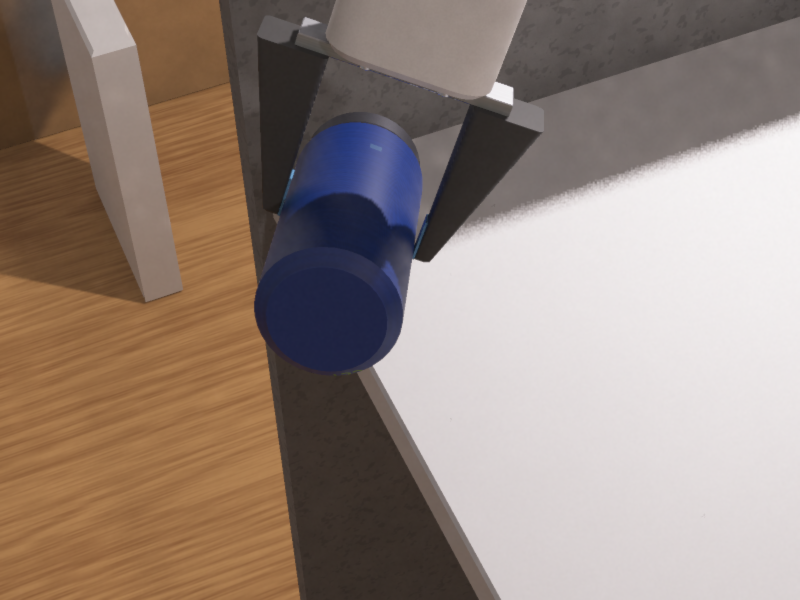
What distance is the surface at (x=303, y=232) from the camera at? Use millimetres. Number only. 626
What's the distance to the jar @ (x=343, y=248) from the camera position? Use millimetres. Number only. 612
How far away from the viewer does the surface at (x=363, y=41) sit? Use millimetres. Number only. 611
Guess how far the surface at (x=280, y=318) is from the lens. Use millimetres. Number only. 623
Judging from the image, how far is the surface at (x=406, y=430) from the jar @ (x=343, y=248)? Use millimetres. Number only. 178
